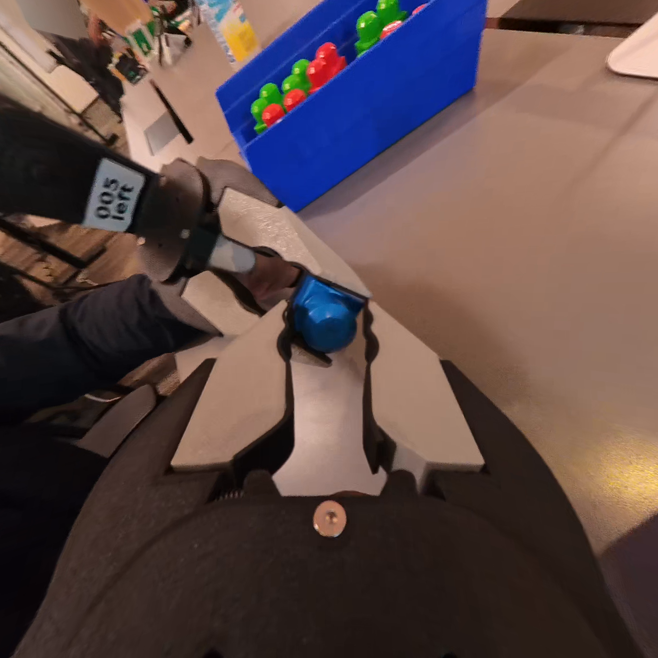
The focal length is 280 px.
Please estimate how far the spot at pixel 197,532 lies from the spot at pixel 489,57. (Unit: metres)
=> 0.52 metres or so.
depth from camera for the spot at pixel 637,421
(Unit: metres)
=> Approximately 0.16 metres.
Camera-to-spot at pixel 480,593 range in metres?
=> Around 0.04 metres.
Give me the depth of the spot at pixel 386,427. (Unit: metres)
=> It's 0.07 metres away.
